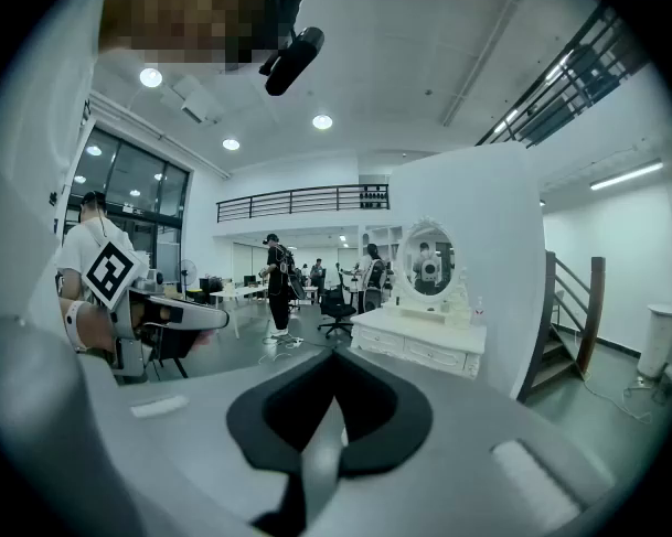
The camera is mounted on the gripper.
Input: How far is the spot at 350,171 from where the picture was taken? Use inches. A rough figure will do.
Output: 191 inches or so.
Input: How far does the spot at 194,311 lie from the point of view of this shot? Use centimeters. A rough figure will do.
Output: Close to 16 centimeters.
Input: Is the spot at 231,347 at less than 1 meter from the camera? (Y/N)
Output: N
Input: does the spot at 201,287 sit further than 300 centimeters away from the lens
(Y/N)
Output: Y
